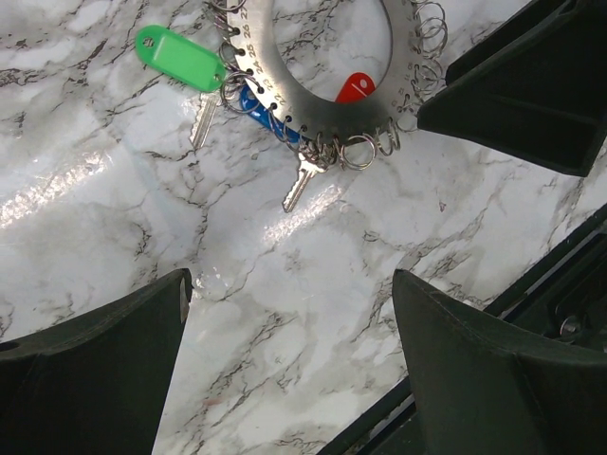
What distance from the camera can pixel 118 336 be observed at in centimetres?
9.3

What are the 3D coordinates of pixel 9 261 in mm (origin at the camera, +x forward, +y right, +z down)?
(190, -153, 15)

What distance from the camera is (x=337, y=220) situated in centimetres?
26.0

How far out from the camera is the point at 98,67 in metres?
0.193

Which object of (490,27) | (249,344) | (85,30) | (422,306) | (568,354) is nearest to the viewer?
(568,354)

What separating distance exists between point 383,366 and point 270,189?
0.169 metres

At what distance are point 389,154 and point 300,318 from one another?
5.16 inches

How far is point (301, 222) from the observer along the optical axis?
250 millimetres

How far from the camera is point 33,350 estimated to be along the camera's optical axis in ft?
0.231

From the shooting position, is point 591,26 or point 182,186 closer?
point 591,26

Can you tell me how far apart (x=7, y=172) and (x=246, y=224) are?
12.6cm

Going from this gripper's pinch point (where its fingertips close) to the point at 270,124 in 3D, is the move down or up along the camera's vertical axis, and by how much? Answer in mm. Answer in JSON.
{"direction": "up", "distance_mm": 81}

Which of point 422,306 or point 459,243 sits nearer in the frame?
point 422,306

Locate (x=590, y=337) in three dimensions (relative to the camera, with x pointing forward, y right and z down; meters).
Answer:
(0.384, 0.297, 0.111)

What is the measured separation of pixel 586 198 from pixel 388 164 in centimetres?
23.8

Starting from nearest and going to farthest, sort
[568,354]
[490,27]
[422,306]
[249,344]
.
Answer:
1. [568,354]
2. [422,306]
3. [249,344]
4. [490,27]

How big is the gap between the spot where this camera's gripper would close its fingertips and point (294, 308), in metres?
0.113

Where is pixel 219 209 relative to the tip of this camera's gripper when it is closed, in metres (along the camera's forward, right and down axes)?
(0.079, -0.047, -0.032)

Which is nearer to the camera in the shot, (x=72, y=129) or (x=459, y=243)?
(x=72, y=129)

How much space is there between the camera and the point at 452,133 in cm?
18.8

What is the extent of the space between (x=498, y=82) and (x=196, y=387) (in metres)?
0.240

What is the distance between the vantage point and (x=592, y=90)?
0.144m

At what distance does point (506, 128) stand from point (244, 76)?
140 millimetres

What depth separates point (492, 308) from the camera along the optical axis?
0.335 meters

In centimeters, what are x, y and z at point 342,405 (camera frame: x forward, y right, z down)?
(28.5, 2.8, 13.4)

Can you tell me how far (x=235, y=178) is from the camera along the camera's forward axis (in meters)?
0.229

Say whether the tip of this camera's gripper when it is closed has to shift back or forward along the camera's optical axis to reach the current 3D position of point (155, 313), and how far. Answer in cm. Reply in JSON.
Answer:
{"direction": "back", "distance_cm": 3.4}
